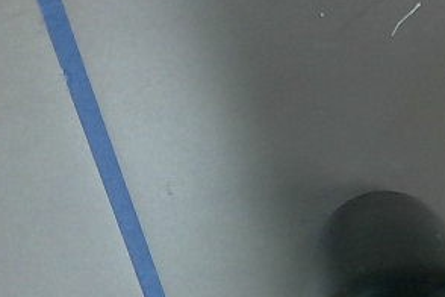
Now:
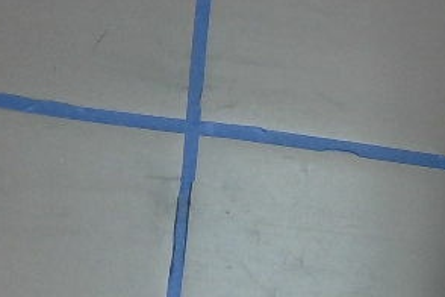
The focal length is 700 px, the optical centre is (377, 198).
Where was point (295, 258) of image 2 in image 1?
out of view
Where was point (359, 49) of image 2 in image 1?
out of view
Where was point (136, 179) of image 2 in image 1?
out of view
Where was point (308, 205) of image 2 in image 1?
out of view
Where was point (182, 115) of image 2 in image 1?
out of view
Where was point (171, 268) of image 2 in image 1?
out of view
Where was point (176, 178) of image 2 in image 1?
out of view
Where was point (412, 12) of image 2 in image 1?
out of view
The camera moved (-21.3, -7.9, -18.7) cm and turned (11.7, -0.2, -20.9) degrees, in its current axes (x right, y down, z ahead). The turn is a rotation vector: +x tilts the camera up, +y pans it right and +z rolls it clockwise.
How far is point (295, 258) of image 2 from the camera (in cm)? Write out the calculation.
Same point in image 1: out of view, so can't triangulate
Depth by eye ≈ 50.9 cm
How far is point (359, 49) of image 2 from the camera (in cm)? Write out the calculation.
Same point in image 1: out of view, so can't triangulate
Depth by eye ≈ 48.5 cm
